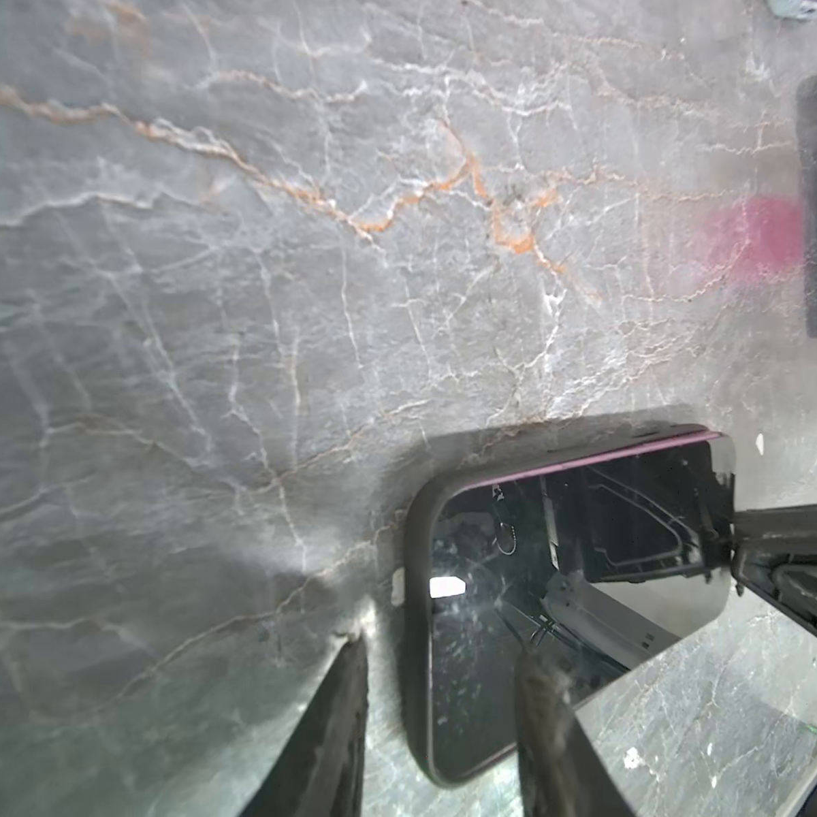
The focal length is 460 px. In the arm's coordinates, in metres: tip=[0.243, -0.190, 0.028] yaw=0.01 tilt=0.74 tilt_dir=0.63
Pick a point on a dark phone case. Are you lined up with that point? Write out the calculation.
Dark phone case: pixel (414, 636)
Going straight down, the gripper lands at: (383, 621)
Error right in the picture ≈ 0.005 m
Error up in the picture ≈ -0.003 m
Picture right, in the arm's axes = (cos(yaw), sin(yaw)) = (cos(0.01), sin(0.01)) = (1.000, 0.010)
Picture up, in the arm's axes = (-sin(yaw), cos(yaw)) = (-0.010, 1.000)
Move = error right · picture right + error up · picture up = 0.005 · (1.000, 0.010) + (-0.003) · (-0.010, 1.000) = (0.005, -0.003) m
Goal = tip + move = (0.243, -0.190) + (0.005, -0.003) = (0.248, -0.193) m
Distance to move = √(0.005² + (-0.003)²) = 0.006 m
Lined up (within 0.02 m)? 0.006 < 0.02, so yes
